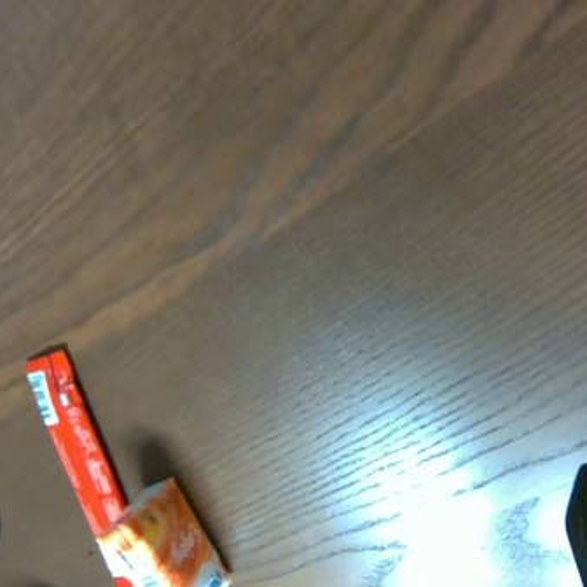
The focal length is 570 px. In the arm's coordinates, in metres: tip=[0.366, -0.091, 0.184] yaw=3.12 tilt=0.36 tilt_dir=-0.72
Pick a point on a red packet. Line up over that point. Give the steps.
Red packet: pixel (62, 404)
Spot straight below the gripper: (385, 308)
Gap right in the picture ≈ -0.187 m
Gap up in the picture ≈ -0.069 m
Picture right, in the arm's axes = (cos(yaw), sin(yaw)) = (cos(3.12), sin(3.12)) = (-1.000, 0.022)
Picture up, in the arm's axes = (-sin(yaw), cos(yaw)) = (-0.022, -1.000)
Move = gap right × picture right + gap up × picture up = -0.187 × (-1.000, 0.022) + (-0.069) × (-0.022, -1.000) = (0.189, 0.065) m
Goal = tip + move = (0.366, -0.091) + (0.189, 0.065) = (0.555, -0.026) m
Distance to move = √(0.189² + 0.065²) = 0.200 m
Already lined up (within 0.02 m)? 0.200 ≥ 0.02, so no
